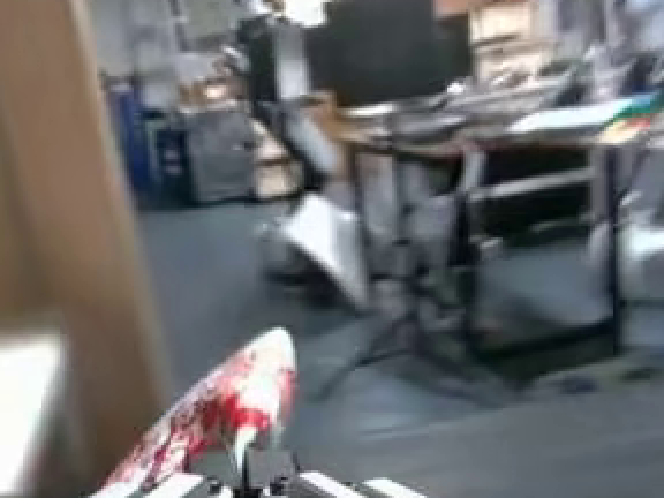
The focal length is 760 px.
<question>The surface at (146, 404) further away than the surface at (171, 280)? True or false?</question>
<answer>False.</answer>
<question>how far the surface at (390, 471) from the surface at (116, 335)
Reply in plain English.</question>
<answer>They're about 2.1 feet apart.</answer>
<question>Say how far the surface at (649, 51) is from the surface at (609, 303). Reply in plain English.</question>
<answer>Best guess: 3.0 feet.</answer>
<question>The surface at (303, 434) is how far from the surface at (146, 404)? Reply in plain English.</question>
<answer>About 4.2 feet apart.</answer>
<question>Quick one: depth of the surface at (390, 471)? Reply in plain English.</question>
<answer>Roughly 1.9 feet.</answer>
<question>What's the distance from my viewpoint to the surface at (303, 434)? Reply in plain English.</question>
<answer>The depth is 7.5 feet.</answer>
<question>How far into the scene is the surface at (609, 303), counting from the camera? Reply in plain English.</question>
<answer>8.6 feet, roughly.</answer>
